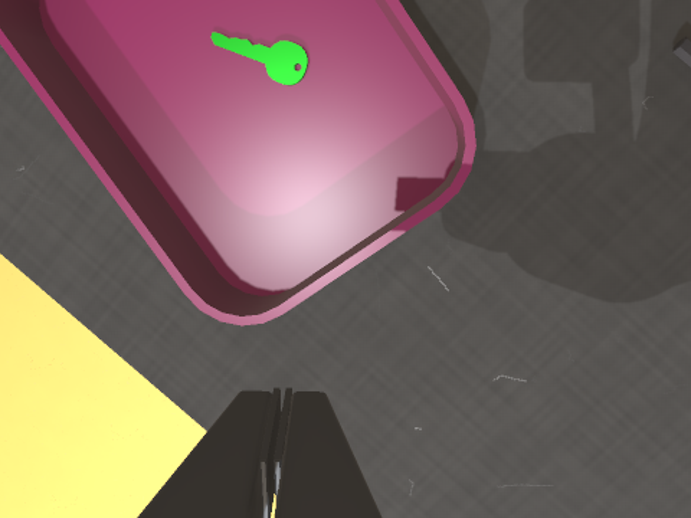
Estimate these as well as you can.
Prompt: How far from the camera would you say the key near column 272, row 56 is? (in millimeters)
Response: I'd say 311 millimeters.

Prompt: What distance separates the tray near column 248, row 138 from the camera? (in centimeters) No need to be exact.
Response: Approximately 32 centimeters.

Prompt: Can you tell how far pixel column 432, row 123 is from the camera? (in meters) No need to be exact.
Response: 0.31 meters.

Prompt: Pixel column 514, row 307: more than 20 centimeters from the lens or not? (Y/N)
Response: Y

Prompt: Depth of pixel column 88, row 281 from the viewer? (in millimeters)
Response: Around 352 millimeters.

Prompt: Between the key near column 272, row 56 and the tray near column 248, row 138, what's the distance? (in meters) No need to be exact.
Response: Somewhere around 0.05 meters.

